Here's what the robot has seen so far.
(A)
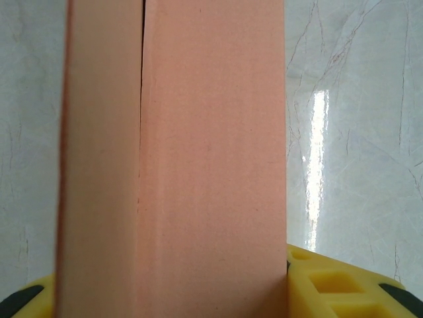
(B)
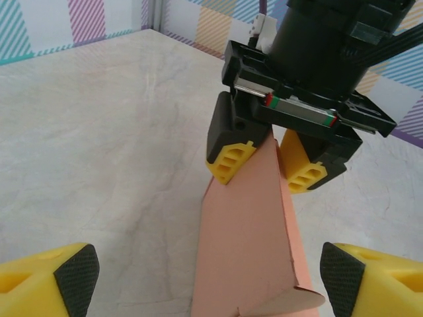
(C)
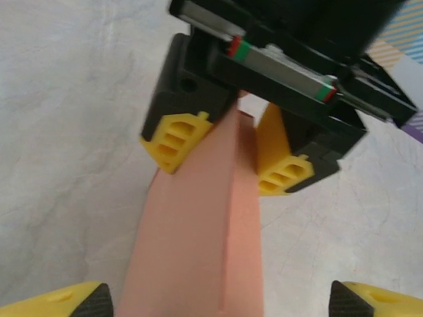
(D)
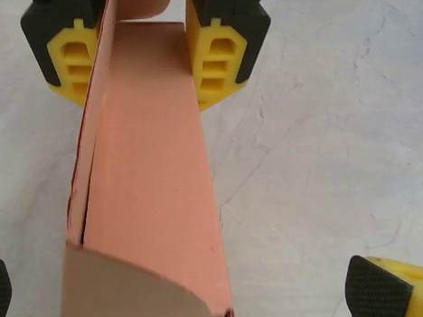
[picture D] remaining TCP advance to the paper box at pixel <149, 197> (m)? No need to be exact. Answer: 0.01
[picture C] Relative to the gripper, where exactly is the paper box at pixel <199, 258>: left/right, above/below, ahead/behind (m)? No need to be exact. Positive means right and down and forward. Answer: [-0.01, -0.01, 0.01]
